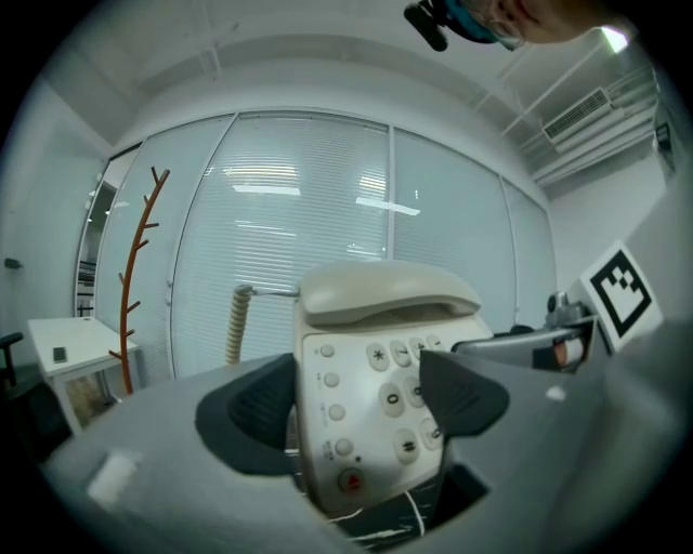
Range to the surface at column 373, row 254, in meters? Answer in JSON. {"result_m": 0.796}
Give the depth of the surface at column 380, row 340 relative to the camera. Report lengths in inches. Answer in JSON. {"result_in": 3.9}
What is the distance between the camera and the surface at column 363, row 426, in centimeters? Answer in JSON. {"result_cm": 6.7}
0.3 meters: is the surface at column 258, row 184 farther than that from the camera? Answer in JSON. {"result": true}
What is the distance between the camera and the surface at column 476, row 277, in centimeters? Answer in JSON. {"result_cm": 88.5}
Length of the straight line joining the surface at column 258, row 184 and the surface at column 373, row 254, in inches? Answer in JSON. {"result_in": 28.0}
